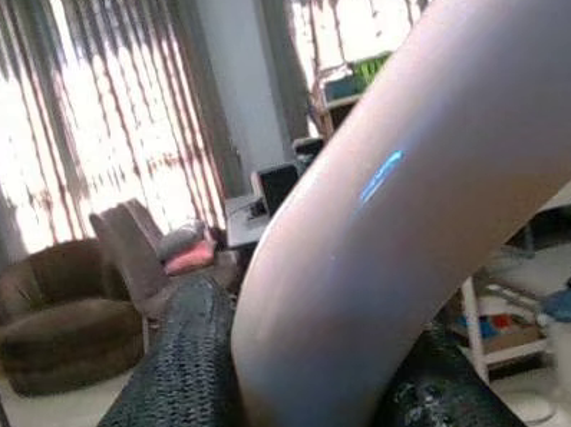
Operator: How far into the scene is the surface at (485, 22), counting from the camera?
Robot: 0.064 m
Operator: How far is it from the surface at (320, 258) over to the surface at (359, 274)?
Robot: 0.005 m
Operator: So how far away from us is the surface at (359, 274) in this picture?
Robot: 0.065 m
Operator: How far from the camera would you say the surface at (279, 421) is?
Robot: 0.069 m
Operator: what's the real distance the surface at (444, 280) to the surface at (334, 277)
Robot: 0.013 m
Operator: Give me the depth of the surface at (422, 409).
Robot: 0.065 m
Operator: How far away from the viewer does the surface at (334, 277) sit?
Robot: 0.065 m
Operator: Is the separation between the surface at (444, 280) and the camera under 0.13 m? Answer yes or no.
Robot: yes
